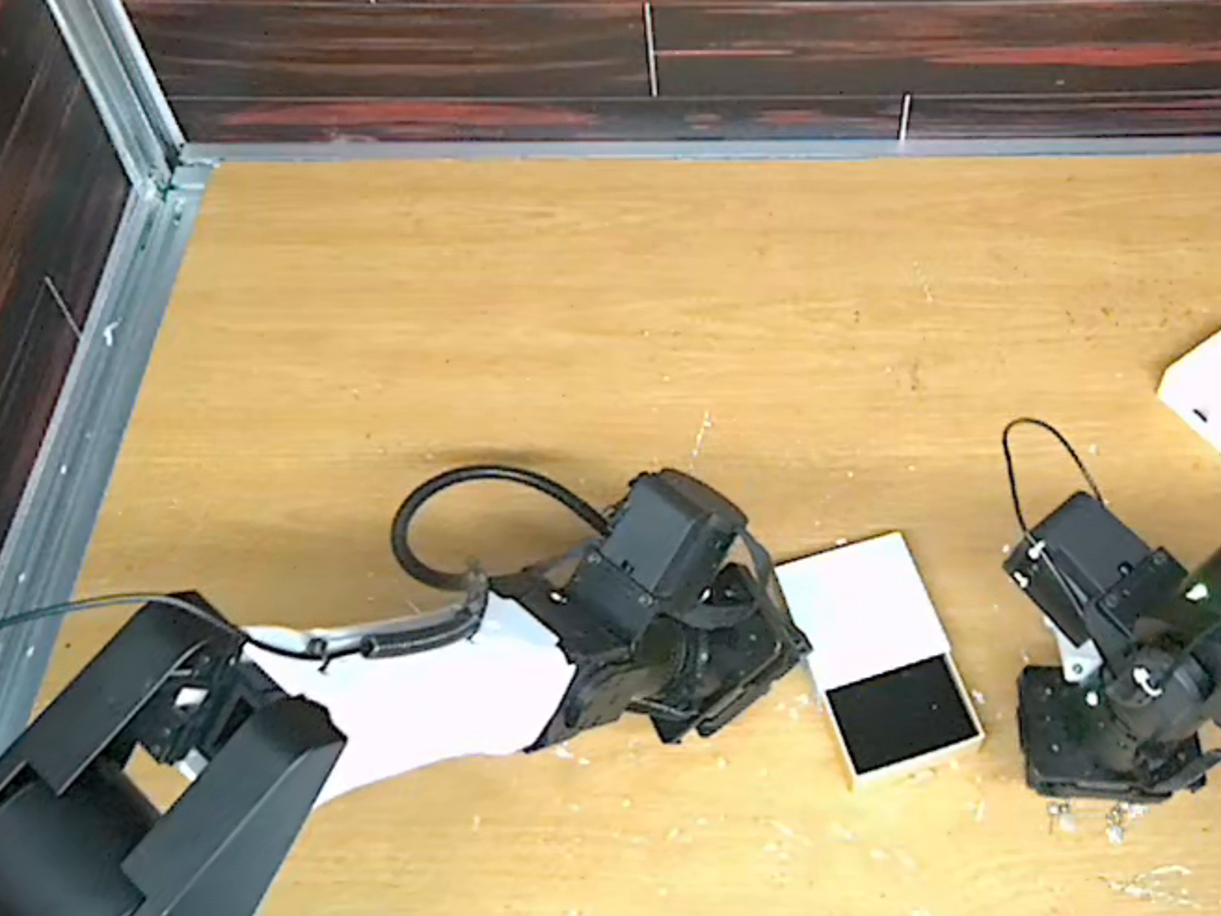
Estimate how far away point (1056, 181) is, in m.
1.21
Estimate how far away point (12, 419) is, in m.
1.04
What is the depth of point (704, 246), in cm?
116.4
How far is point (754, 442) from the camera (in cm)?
103.5
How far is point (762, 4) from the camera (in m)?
1.11
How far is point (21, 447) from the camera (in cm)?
106.8
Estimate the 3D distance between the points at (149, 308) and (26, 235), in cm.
12.2
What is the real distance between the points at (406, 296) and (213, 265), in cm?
17.1
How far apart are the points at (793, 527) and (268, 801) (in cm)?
58.2
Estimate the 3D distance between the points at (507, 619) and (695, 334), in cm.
47.8
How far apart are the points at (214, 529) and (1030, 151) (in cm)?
74.8
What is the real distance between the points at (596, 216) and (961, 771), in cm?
54.9
